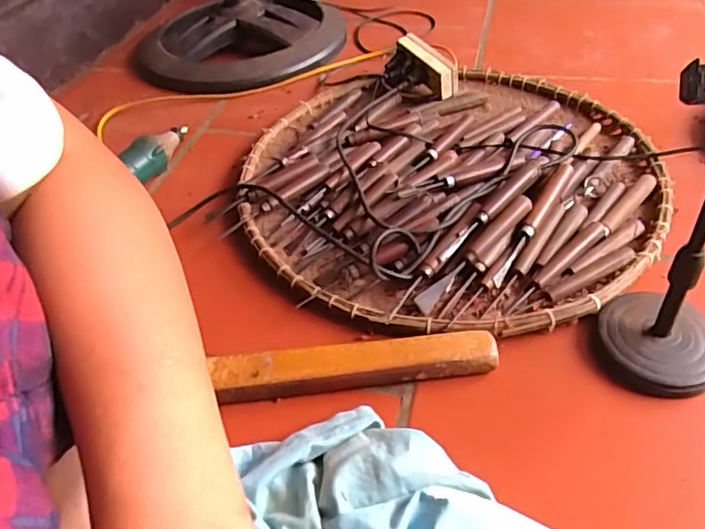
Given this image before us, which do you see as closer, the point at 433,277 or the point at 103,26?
the point at 433,277

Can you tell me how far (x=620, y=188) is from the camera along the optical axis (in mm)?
700

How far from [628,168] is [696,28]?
487 mm

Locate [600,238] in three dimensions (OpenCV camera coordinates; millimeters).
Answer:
(272, -29, 633)

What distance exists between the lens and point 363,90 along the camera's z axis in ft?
2.99

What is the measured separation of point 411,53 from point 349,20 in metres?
0.37

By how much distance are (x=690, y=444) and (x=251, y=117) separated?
0.73 m

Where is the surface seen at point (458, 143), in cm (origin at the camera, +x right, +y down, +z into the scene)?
(14.7, -16.8, 79.0)

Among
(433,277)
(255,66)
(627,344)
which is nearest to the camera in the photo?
(627,344)

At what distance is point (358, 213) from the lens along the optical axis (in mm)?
681

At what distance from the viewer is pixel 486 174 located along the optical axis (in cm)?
70.7

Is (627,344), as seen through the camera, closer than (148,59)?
Yes

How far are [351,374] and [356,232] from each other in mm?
193

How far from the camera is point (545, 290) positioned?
59.3 centimetres

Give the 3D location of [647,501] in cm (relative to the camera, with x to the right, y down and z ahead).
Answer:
(22.9, 18.3, 46.1)

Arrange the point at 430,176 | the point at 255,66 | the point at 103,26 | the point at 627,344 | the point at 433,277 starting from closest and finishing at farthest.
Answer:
the point at 627,344 → the point at 433,277 → the point at 430,176 → the point at 255,66 → the point at 103,26

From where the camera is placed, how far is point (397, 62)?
898 mm

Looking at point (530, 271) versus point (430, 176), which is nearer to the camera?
point (530, 271)

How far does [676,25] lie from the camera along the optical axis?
3.298ft

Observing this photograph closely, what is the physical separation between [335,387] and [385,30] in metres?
0.83

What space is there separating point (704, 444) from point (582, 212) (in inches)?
10.93

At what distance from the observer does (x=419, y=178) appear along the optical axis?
0.72 metres

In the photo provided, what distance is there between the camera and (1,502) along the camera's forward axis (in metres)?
0.16
